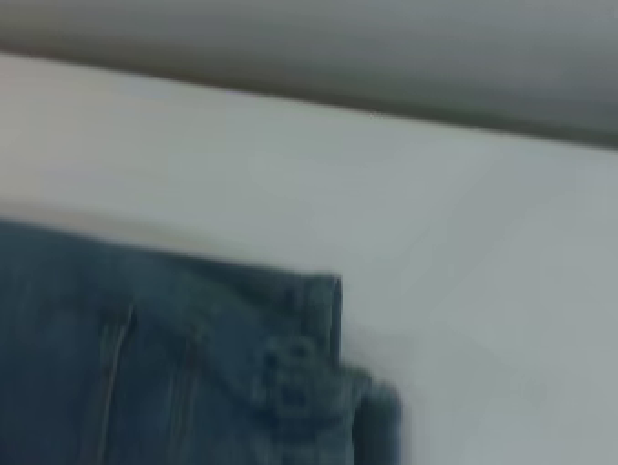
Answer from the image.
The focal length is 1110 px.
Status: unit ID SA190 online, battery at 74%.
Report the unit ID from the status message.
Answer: SA190
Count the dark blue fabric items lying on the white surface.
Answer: One
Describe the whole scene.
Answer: A dark blue fabric item that looks like denim clothing lies on a plain white surface, partly cut off at the lower left. Beyond the edge of the surface is a grey area. The picture is dim and blurry.
Relative to the camera, is pixel x=505, y=219 nearer than the spot at x=332, y=454?
Answer: No
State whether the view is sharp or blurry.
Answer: Blurry
